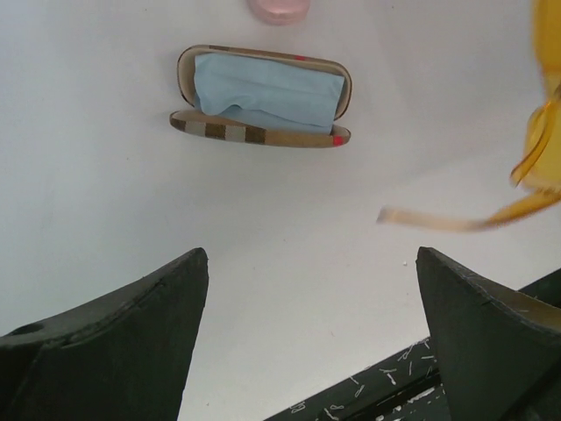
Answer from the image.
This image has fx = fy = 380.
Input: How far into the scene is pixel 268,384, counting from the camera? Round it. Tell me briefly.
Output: Depth: 32 centimeters.
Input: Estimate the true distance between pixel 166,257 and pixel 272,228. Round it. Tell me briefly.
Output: 10 centimeters
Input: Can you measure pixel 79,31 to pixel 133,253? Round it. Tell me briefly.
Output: Close to 23 centimeters.
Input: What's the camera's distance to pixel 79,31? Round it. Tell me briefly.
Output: Close to 39 centimeters.
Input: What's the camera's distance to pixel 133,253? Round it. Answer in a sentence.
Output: It's about 34 centimeters away.
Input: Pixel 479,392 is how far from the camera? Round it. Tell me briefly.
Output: Somewhere near 9 centimeters.
